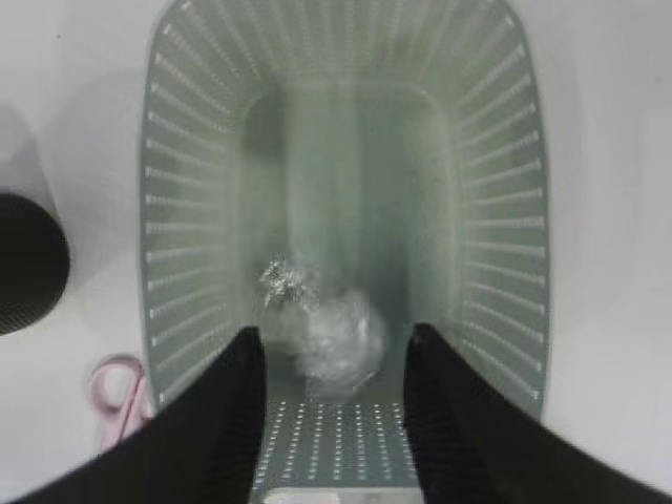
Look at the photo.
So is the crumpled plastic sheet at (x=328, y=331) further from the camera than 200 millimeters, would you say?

Yes.

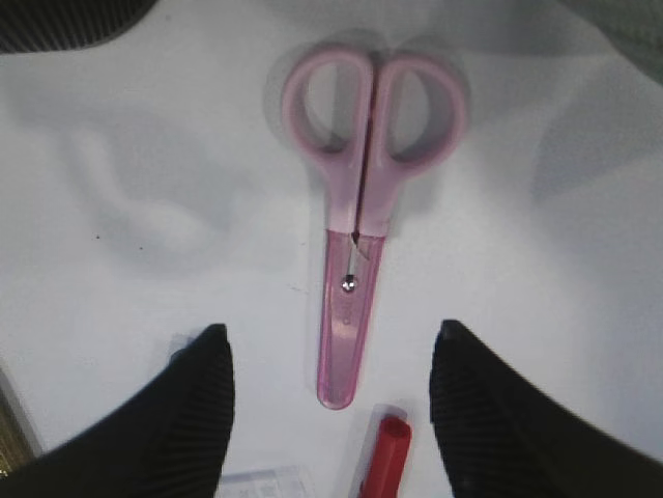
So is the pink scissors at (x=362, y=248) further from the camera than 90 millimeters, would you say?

Yes.

